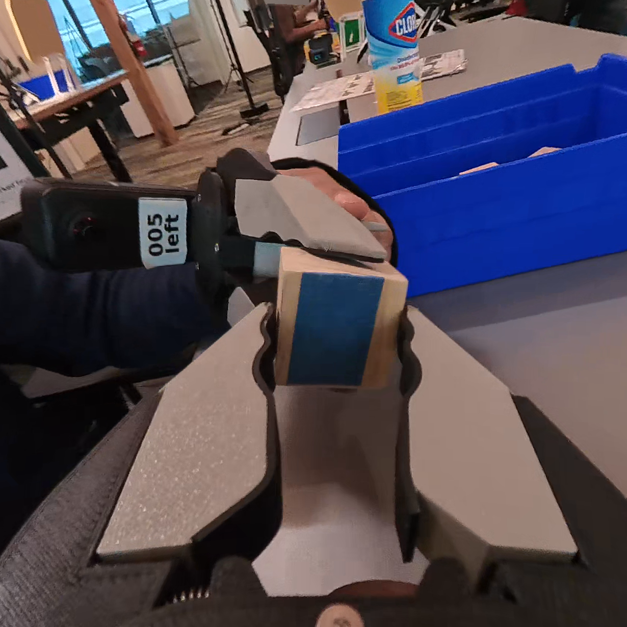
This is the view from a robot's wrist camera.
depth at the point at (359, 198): 24.4 cm
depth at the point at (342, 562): 20.1 cm
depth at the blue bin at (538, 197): 29.7 cm
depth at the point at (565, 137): 45.6 cm
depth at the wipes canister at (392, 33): 69.5 cm
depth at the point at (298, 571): 20.3 cm
